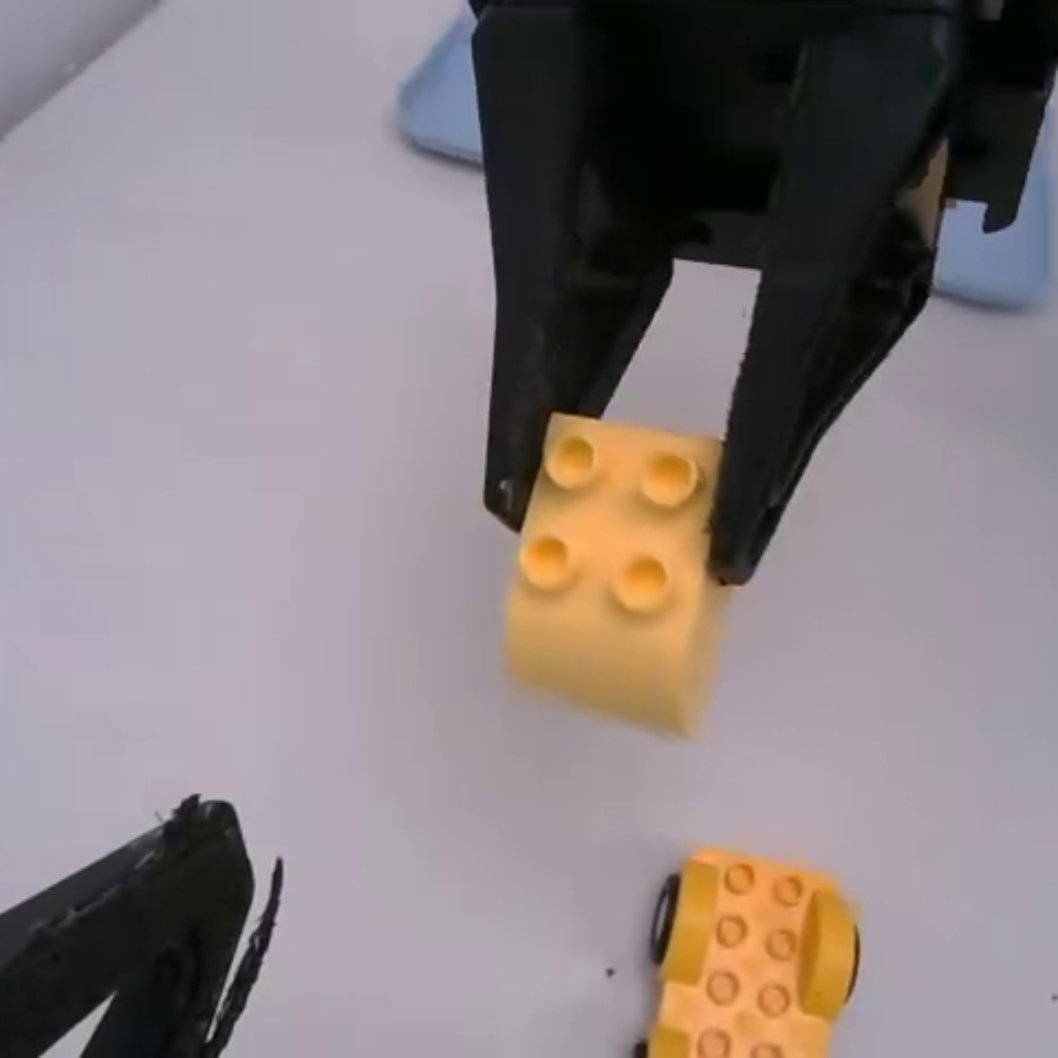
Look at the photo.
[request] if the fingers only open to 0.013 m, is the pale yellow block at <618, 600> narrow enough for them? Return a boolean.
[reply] False
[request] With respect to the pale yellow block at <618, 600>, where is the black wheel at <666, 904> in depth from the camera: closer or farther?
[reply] Farther.
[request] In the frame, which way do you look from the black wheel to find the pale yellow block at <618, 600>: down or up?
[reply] Up.
